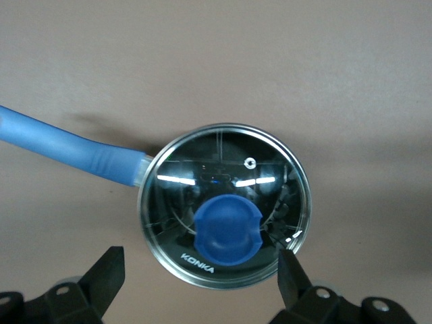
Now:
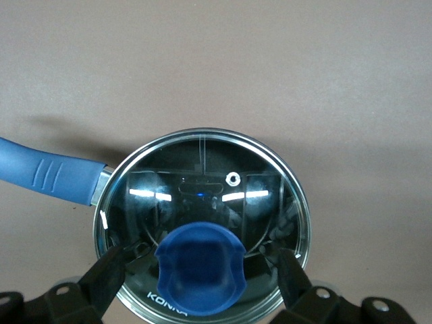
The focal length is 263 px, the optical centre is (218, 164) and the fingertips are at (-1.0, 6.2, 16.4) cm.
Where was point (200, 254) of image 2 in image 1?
[227, 219]
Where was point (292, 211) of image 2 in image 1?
[296, 189]
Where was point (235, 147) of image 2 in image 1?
[251, 138]
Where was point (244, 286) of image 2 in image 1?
[260, 243]
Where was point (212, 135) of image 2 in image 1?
[233, 129]
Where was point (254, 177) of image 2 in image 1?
[262, 165]
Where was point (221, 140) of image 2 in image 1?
[240, 132]
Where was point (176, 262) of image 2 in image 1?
[209, 226]
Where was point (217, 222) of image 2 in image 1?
[239, 195]
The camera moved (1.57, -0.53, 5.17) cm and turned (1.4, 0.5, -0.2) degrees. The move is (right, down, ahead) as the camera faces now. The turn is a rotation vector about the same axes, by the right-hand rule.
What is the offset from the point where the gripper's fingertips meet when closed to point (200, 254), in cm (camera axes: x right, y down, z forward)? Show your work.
Match in image 1: (227, 219)
Lens distortion: small
Without the rotation = (227, 219) rotated by (-1.4, -0.5, 0.2) degrees = (225, 226)
Parallax in y = 226 − 254 = -28 px
Pixels from centre = 226 − 164 = 62 px
Depth = (focal length × move down − pixels from centre × move ahead) ÷ parallax = (263 × (-0.53) − 62 × 5.17) ÷ (-28) = (-139.39 − 320.54) ÷ (-28) = -459.93 ÷ (-28) = 16.4 cm
Right of the camera = (x − centre x) × depth ÷ focal length = (200 − 218) × 16.4 ÷ 263 = -1.1 cm
Down from the camera = (y − centre y) × depth ÷ focal length = (254 − 164) × 16.4 ÷ 263 = 5.6 cm
Offset = (right, down, depth) − fingertips = (-1.1, 5.6, 16.4) − (-1.0, 6.2, 16.4) = (-0.1, -0.6, 0.0) cm
Between the fingers? yes
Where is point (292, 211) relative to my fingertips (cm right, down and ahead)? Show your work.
Match in image 1: (296, 189)
Lens distortion: small
Without the rotation = (296, 189) rotated by (-1.4, -0.5, 0.2) degrees = (294, 196)
Parallax in y = 196 − 211 = -15 px
Pixels from centre = 196 − 164 = 32 px
Depth = (focal length × move down − pixels from centre × move ahead) ÷ parallax = (263 × (-0.53) − 32 × 5.17) ÷ (-15) = (-139.39 − 165.44) ÷ (-15) = -304.83 ÷ (-15) = 20.3 cm
Right of the camera = (x − centre x) × depth ÷ focal length = (292 − 218) × 20.3 ÷ 263 = 5.7 cm
Down from the camera = (y − centre y) × depth ÷ focal length = (211 − 164) × 20.3 ÷ 263 = 3.6 cm
Offset = (right, down, depth) − fingertips = (5.7, 3.6, 20.3) − (-1.0, 6.2, 16.4) = (6.7, -2.6, 3.9) cm
Between the fingers? no
